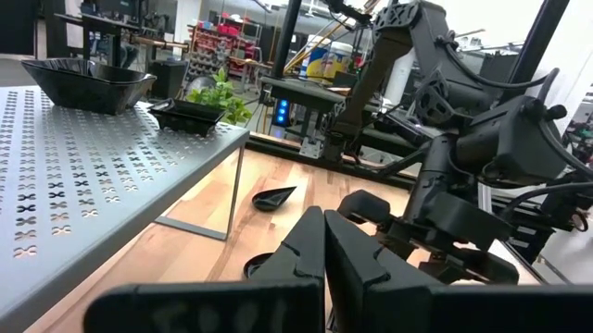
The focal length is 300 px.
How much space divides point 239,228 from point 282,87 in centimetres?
77.3

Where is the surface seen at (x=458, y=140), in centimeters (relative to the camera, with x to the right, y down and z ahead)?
(16.9, -3.1, 31.7)

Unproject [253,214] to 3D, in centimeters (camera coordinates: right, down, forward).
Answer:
(-7.4, 7.3, 48.7)

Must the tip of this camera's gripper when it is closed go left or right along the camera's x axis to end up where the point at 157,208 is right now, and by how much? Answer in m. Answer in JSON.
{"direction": "left", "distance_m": 0.091}

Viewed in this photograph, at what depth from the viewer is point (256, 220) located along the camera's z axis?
0.472 m

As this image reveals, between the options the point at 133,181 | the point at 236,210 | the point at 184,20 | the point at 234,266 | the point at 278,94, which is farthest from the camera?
the point at 184,20

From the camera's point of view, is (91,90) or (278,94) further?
(278,94)

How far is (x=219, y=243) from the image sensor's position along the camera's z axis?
40.1 centimetres

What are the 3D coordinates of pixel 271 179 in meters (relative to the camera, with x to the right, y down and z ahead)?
(-0.056, 0.022, 0.621)

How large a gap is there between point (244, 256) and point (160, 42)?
13.514ft

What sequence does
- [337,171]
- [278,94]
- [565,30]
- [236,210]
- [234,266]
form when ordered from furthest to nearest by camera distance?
[565,30]
[278,94]
[337,171]
[236,210]
[234,266]

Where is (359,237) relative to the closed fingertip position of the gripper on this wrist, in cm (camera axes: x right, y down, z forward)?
(0.6, -0.1, -2.9)

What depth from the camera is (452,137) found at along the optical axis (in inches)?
13.12

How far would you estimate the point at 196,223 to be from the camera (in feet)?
1.411

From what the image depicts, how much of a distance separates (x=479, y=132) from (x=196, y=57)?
419.6 cm

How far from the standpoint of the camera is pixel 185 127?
29.5 centimetres

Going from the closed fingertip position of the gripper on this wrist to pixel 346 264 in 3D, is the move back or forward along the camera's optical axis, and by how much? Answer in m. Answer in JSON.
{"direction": "back", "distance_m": 0.036}

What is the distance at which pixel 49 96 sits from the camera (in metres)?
0.282

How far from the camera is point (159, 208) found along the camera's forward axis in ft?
0.569

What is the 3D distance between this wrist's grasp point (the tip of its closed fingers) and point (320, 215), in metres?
0.013

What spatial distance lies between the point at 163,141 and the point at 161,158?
0.105ft

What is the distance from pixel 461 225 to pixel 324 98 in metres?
0.832

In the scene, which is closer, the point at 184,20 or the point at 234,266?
the point at 234,266

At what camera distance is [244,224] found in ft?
1.491

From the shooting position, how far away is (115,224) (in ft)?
0.460

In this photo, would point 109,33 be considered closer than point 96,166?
No

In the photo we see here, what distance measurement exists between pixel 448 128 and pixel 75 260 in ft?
1.135
